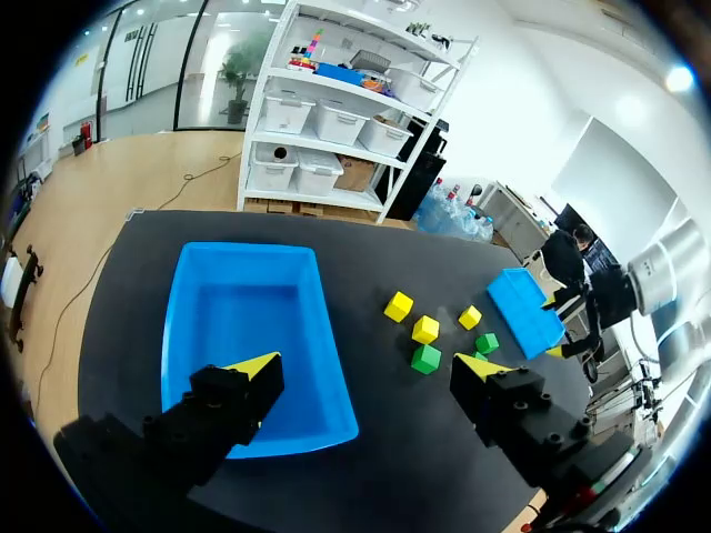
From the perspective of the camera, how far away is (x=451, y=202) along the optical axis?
1855 millimetres

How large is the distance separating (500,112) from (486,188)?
995 millimetres

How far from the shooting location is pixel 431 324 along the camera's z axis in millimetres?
348

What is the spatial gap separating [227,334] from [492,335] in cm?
43.6

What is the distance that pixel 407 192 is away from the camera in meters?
1.847

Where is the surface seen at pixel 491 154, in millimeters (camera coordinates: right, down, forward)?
(1413, -1321, 2132)

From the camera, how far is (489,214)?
2.842 metres

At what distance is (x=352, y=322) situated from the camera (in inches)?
13.04

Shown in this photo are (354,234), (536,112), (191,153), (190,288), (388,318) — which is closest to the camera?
(190,288)

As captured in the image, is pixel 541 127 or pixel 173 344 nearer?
pixel 173 344

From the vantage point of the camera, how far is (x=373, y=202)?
1.793 m

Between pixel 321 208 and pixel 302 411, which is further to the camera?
pixel 321 208

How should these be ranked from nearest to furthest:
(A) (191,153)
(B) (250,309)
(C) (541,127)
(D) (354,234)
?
1. (B) (250,309)
2. (D) (354,234)
3. (A) (191,153)
4. (C) (541,127)

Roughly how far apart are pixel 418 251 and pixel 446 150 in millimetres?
1997

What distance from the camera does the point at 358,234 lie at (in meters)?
0.474

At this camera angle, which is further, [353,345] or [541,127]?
[541,127]

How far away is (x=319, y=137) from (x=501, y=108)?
196.4 cm

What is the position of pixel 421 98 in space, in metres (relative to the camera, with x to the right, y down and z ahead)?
(0.352, -1.110, 1.166)

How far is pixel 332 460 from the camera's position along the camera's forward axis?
0.192 meters

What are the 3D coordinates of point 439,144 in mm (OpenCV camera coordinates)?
(583, -1015, 1612)

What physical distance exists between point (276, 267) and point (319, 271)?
0.092 metres

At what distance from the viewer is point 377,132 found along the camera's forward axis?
1.310m

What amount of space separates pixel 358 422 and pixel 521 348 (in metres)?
0.424
